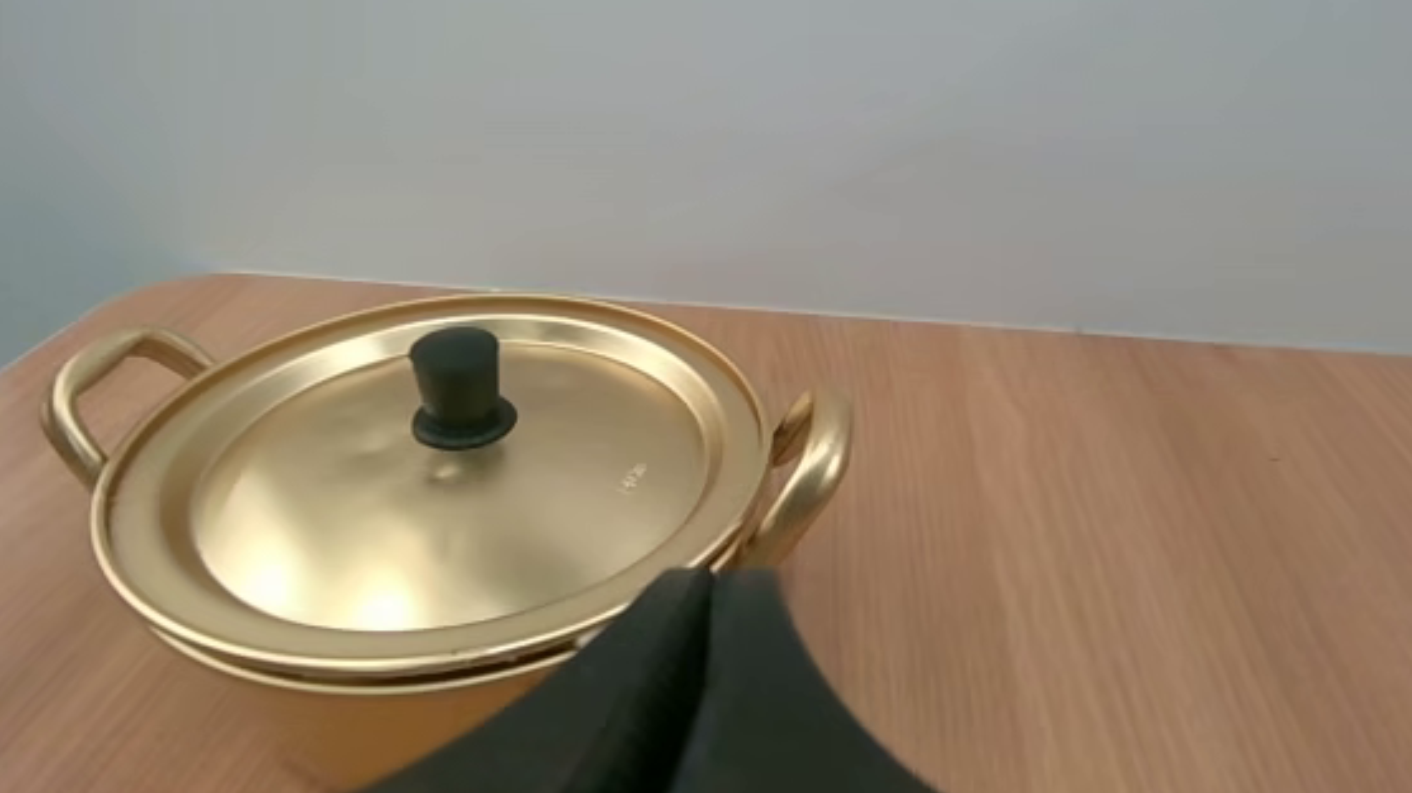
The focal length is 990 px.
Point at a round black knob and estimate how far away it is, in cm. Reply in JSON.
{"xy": [462, 414], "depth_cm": 24.4}
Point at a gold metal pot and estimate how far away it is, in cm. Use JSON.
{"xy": [378, 515], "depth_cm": 22.1}
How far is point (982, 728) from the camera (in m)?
0.285
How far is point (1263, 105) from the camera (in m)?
0.442
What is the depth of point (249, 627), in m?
0.187
